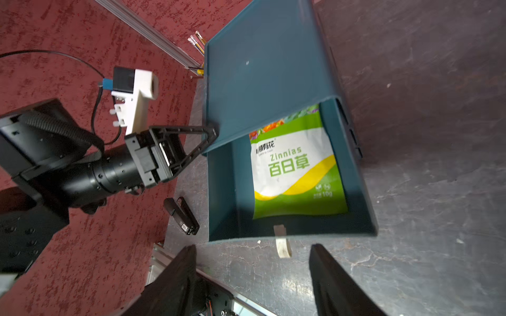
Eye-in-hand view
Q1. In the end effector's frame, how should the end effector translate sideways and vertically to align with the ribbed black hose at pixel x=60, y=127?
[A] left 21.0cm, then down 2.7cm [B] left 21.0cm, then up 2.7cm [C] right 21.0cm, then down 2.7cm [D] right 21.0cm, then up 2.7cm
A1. [B] left 21.0cm, then up 2.7cm

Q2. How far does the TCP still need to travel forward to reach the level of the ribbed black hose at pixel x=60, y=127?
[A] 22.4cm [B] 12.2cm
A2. [B] 12.2cm

